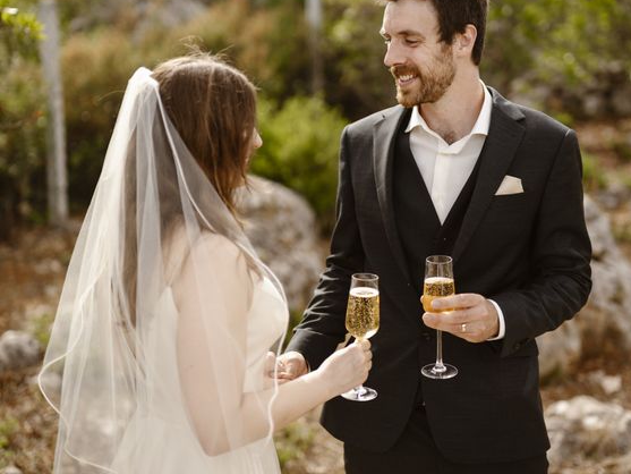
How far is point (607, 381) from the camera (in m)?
5.730
